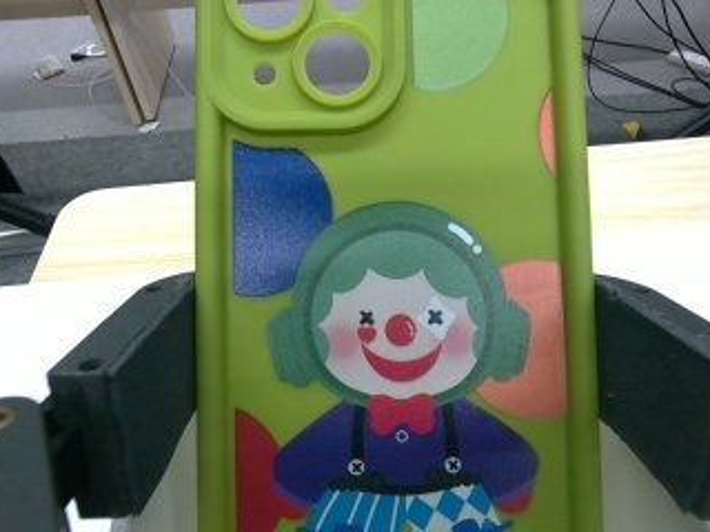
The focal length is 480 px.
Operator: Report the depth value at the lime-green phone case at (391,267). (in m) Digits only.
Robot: 0.085
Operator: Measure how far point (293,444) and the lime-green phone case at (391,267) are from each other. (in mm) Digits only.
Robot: 36
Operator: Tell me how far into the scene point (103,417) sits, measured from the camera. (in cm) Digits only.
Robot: 6.0
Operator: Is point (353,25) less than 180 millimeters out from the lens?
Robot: yes
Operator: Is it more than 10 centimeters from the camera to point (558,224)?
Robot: no
